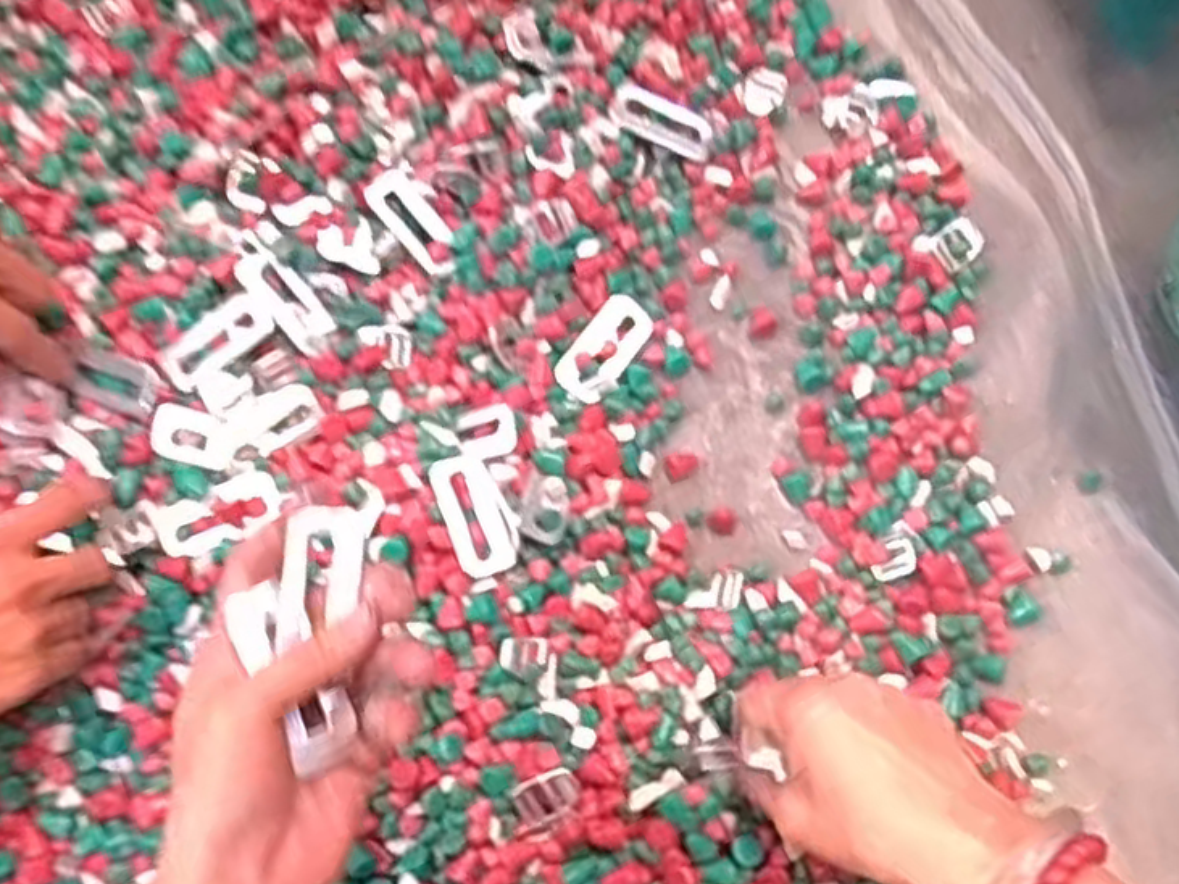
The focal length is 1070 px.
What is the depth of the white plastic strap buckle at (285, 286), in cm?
55.2
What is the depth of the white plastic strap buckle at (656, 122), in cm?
58.2
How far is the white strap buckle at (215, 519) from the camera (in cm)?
52.3
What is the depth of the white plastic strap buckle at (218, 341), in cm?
53.5
